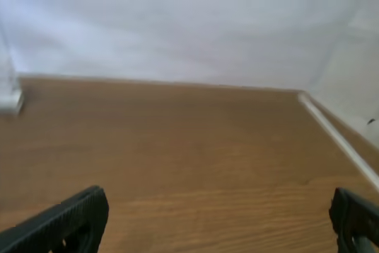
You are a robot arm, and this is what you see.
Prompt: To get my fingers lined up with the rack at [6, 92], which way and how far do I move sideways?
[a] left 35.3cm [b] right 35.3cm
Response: a

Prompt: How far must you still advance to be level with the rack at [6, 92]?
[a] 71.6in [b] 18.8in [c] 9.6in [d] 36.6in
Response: c

